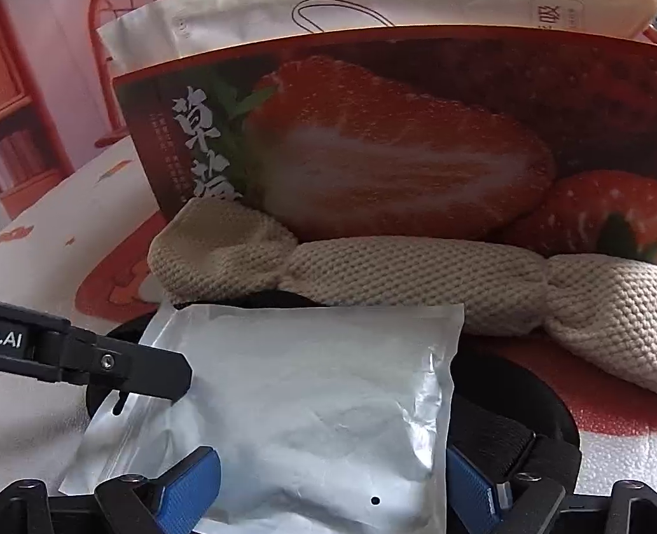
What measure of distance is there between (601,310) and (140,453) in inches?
7.55

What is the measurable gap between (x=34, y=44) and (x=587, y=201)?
0.909 m

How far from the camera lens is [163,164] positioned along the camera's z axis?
28.4cm

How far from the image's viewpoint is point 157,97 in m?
0.253

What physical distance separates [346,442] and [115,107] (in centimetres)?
86.1

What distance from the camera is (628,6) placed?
148 millimetres

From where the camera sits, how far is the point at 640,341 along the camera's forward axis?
0.159m

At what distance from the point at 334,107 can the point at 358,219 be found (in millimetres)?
62

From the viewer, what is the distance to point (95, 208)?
435 millimetres

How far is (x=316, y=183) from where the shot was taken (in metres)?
0.247

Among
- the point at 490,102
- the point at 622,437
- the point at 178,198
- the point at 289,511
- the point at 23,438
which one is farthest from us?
the point at 178,198

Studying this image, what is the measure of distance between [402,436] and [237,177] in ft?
0.600

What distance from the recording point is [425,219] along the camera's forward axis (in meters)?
0.232

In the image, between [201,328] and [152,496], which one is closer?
[152,496]

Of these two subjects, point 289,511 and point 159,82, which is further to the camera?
point 159,82

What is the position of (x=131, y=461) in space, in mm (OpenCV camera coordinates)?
(-73, 69, 153)

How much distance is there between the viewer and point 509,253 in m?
0.203

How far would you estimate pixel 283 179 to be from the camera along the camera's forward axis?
10.01 inches

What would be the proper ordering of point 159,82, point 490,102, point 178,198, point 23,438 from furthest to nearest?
point 178,198, point 159,82, point 23,438, point 490,102

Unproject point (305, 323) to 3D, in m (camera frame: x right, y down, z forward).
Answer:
(-0.009, 0.023, 0.192)

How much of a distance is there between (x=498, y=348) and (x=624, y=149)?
0.105 m

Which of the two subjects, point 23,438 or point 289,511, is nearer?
point 289,511

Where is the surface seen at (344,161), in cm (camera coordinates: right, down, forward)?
(0.8, -5.3, 23.2)
